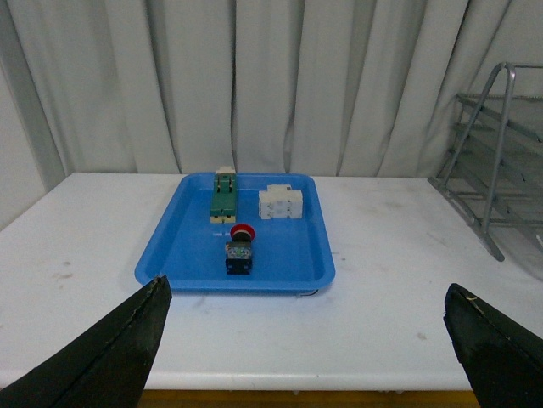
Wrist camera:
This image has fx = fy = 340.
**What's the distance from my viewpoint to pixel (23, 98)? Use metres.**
It's about 0.623 metres away.

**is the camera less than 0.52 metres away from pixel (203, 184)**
no

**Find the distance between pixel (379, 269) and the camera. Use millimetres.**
Roughly 493 millimetres from the viewpoint.

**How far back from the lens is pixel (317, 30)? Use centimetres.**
Its depth is about 57.2 centimetres.

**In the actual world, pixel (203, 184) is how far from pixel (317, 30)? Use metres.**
Somewhere around 0.362 metres.

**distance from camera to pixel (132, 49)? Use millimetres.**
It's 593 millimetres away.

